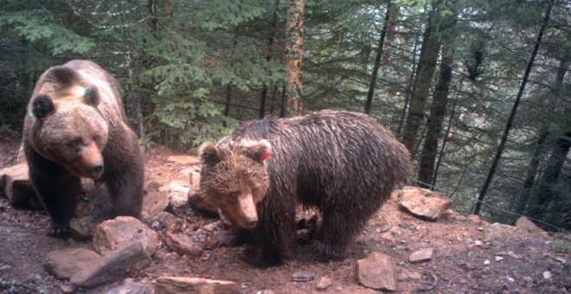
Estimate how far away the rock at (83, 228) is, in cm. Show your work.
Edge pixels: (83, 216), (83, 240)
Physical size ≈ 26.7 cm
Size in the image = 240 − 216 = 24 px
Focal length ≈ 400 px
Distance from the camera = focal length × physical size / size in the image = 400 × 26.7 / 24 = 445.0 cm
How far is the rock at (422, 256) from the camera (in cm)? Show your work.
Edge pixels: (408, 257), (433, 252)
Physical size ≈ 29.1 cm
Size in the image = √((433 − 408)² + (257 − 252)²) = 25 px
Distance from the camera = focal length × physical size / size in the image = 400 × 29.1 / 25 = 465.6 cm
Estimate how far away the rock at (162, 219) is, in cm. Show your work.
Edge pixels: (152, 217), (176, 220)
Physical size ≈ 29.8 cm
Size in the image = √((176 − 152)² + (220 − 217)²) = 24 px
Distance from the camera = focal length × physical size / size in the image = 400 × 29.8 / 24 = 496.7 cm
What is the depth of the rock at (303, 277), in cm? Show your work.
Edge pixels: (291, 276), (315, 276)
Physical size ≈ 24.9 cm
Size in the image = 315 − 291 = 24 px
Distance from the camera = focal length × physical size / size in the image = 400 × 24.9 / 24 = 415.0 cm
